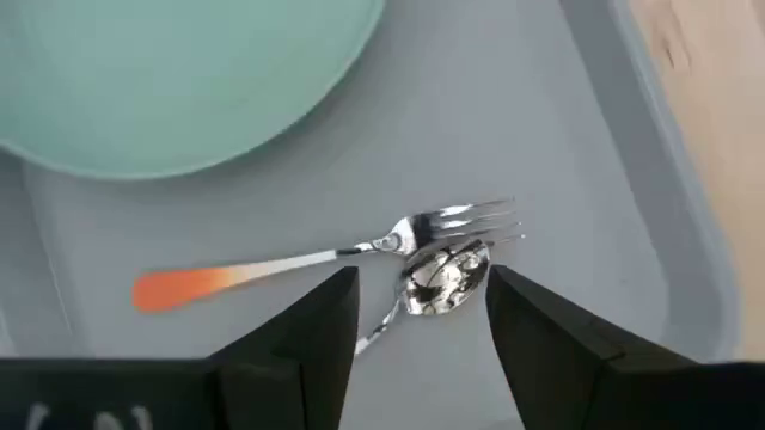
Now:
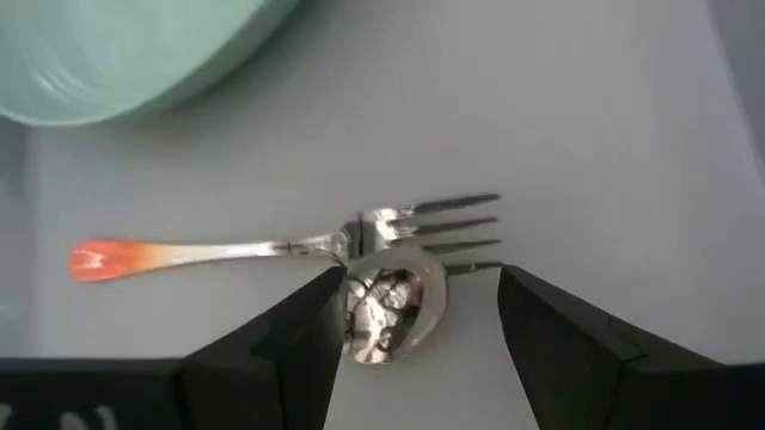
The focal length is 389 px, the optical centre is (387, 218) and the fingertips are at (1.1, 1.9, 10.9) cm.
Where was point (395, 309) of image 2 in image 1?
[468, 270]
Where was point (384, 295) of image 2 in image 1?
[464, 260]
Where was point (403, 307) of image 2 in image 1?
[477, 266]
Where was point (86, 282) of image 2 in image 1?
[157, 308]
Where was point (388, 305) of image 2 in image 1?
[464, 268]
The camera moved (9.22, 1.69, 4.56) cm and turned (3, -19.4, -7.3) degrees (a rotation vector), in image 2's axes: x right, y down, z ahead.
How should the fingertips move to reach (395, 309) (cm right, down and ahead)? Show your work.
Match in image 1: (468, 270)
Lens distortion: small
With the camera's turn undone = (468, 270) rotated by (-3, 19.4, 7.3) degrees = (613, 321)
Parallax in x = 613 - 395 = 218 px
Pixels from centre = 613 - 387 = 226 px
Depth = (focal length * move right - pixels from centre * move ahead) / parallax = (389 * 9.22 - 226 * 4.56) / 218 = (3586.58 - 1030.56) / 218 = 2556.02 / 218 = 11.7 cm
Right of the camera = (x - centre x) * depth / focal length = (395 - 387) * 11.7 / 389 = 0.2 cm
Down from the camera = (y - centre y) * depth / focal length = (309 - 218) * 11.7 / 389 = 2.7 cm
Offset = (right, down, depth) - fingertips = (0.2, 2.7, 11.7) - (1.1, 1.9, 10.9) = (-0.9, 0.8, 0.8) cm
Between the fingers? maybe
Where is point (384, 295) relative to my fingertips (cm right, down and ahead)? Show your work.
Match in image 1: (464, 260)
Lens distortion: small
With the camera's turn undone = (464, 260) rotated by (-3, 19.4, 7.3) degrees = (609, 308)
Parallax in x = 609 - 384 = 225 px
Pixels from centre = 609 - 387 = 222 px
Depth = (focal length * move right - pixels from centre * move ahead) / parallax = (389 * 9.22 - 222 * 4.56) / 225 = (3586.58 - 1012.32) / 225 = 2574.26 / 225 = 11.4 cm
Right of the camera = (x - centre x) * depth / focal length = (384 - 387) * 11.4 / 389 = -0.1 cm
Down from the camera = (y - centre y) * depth / focal length = (295 - 218) * 11.4 / 389 = 2.3 cm
Offset = (right, down, depth) - fingertips = (-0.1, 2.3, 11.4) - (1.1, 1.9, 10.9) = (-1.2, 0.4, 0.5) cm
Between the fingers? yes
